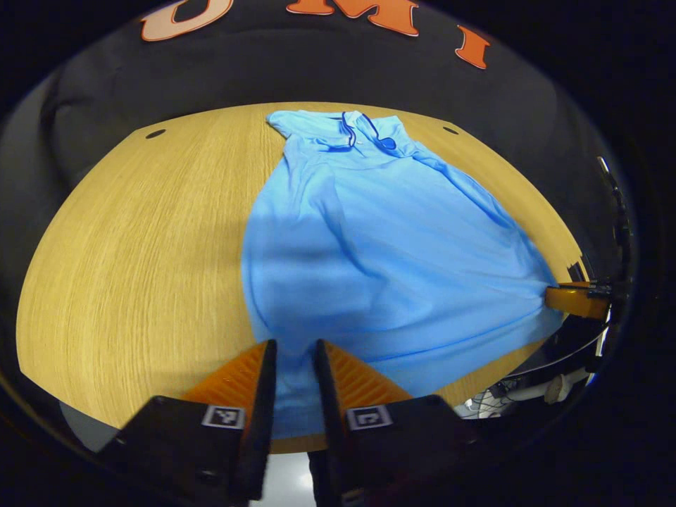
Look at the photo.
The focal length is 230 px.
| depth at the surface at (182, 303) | 5.7 in |
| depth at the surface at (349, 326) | 6.2 in |
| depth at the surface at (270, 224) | 8.1 in |
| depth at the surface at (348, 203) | 9.3 in |
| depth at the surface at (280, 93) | 18.4 in |
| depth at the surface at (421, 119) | 22.1 in |
